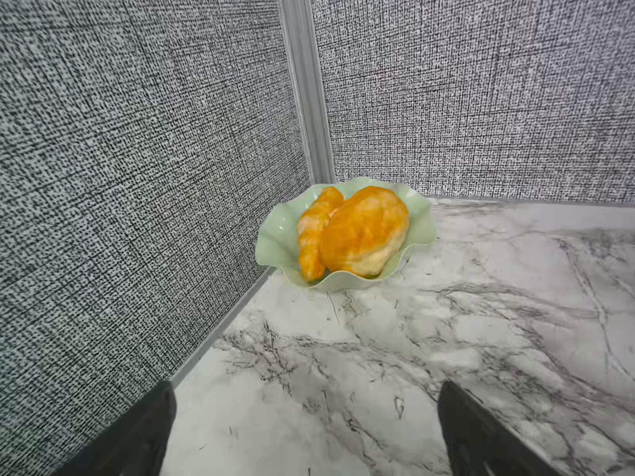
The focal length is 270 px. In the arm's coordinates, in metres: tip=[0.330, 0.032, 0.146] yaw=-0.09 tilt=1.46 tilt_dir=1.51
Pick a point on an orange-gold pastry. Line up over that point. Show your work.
Orange-gold pastry: at (356, 230)
Going straight down, the gripper lands: below the picture
Error right in the picture ≈ 0.046 m
Error up in the picture ≈ 0.179 m
Picture right, in the arm's axes = (cos(yaw), sin(yaw)) = (cos(-0.09), sin(-0.09)) = (0.996, -0.090)
Picture up, in the arm's axes = (-sin(yaw), cos(yaw)) = (0.090, 0.996)
Move = error right * picture right + error up * picture up = 0.046 * (0.996, -0.090) + 0.179 * (0.090, 0.996) = (0.062, 0.174) m
Goal = tip + move = (0.330, 0.032) + (0.062, 0.174) = (0.392, 0.206) m
Length of the move = sqrt(0.062^2 + 0.174^2) = 0.185 m
Lined up to begin with (within 0.02 m)? 0.185 >= 0.02, so no
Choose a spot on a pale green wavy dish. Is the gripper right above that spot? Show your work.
Pale green wavy dish: at (273, 247)
Going straight down, the gripper lands: below the picture
Error right in the picture ≈ -0.053 m
Error up in the picture ≈ 0.229 m
Picture right, in the arm's axes = (cos(yaw), sin(yaw)) = (cos(-0.09), sin(-0.09)) = (0.996, -0.090)
Picture up, in the arm's axes = (-sin(yaw), cos(yaw)) = (0.090, 0.996)
Move = error right * picture right + error up * picture up = -0.053 * (0.996, -0.090) + 0.229 * (0.090, 0.996) = (-0.032, 0.233) m
Goal = tip + move = (0.330, 0.032) + (-0.032, 0.233) = (0.298, 0.265) m
Length of the move = sqrt((-0.032)^2 + 0.233^2) = 0.235 m
Lined up (within 0.02 m)? 0.235 >= 0.02, so no
